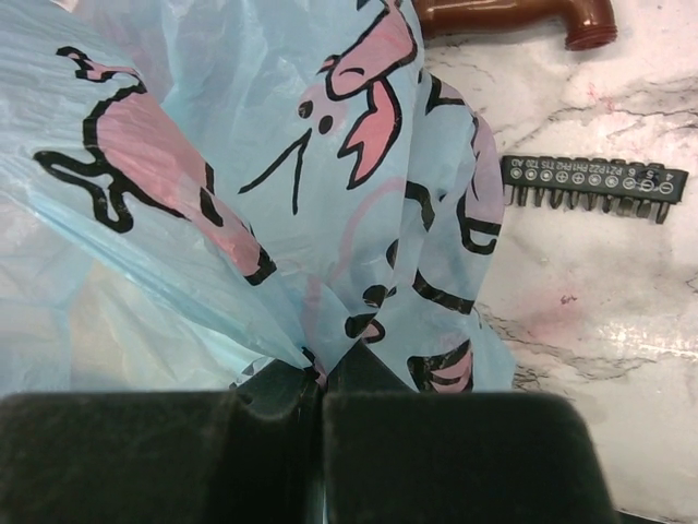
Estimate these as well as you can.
The black bit strip at (594, 180) — depth?
A) 318 mm B) 194 mm C) 119 mm D) 520 mm
B)
What distance is point (292, 496) from the camera at?
A) 62 mm B) 33 mm
A)
which of point (134, 356) and point (648, 454) does the camera see from farther away
A) point (648, 454) B) point (134, 356)
B)
How far is point (677, 202) from where the picture was taken?
A) 98 mm B) 347 mm C) 655 mm D) 184 mm
D)
